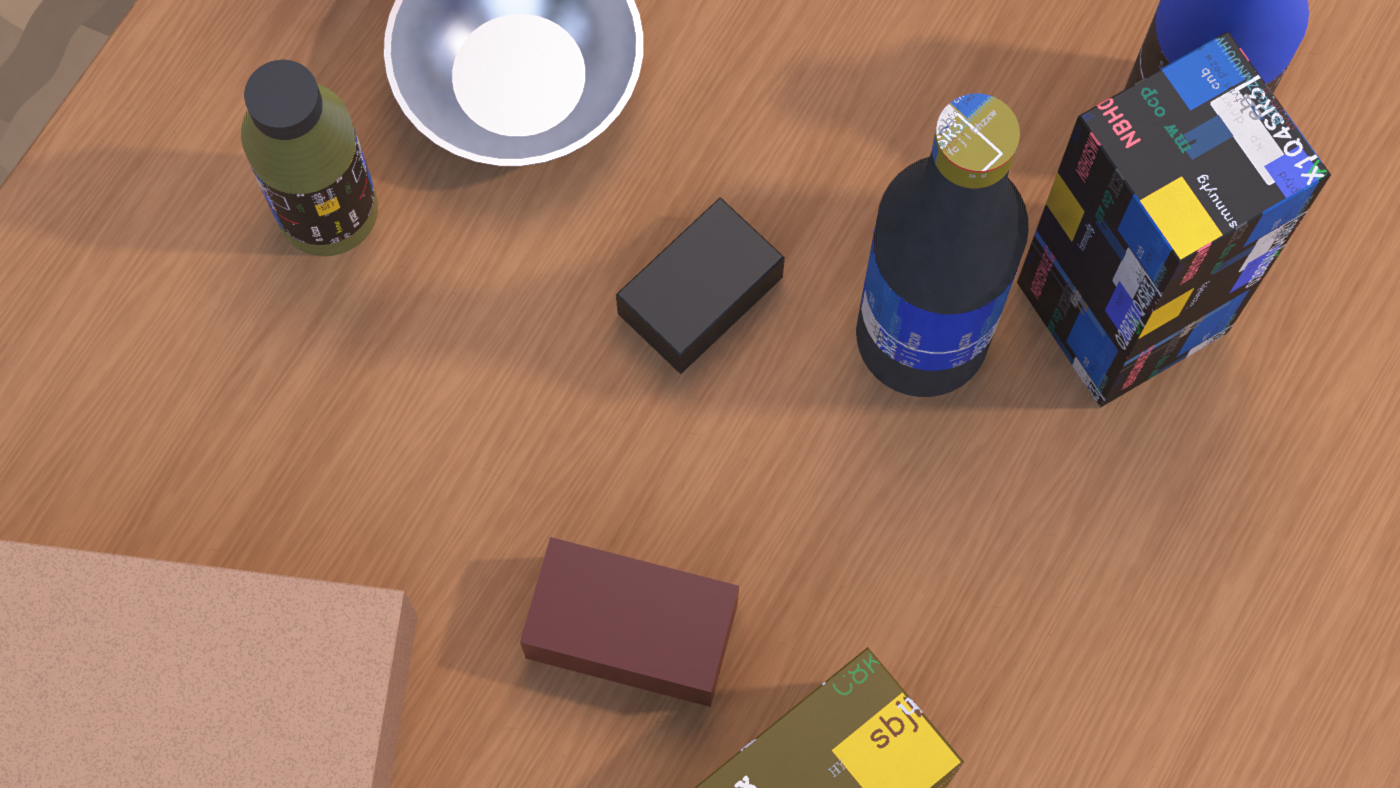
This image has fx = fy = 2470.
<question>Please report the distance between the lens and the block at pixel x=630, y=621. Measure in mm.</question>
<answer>1034mm.</answer>
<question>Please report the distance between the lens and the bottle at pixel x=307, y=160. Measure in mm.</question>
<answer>1026mm.</answer>
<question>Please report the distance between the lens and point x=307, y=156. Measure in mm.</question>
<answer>1024mm.</answer>
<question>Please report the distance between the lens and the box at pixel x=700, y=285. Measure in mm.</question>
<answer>1086mm.</answer>
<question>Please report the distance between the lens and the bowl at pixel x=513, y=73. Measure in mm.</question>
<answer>1142mm.</answer>
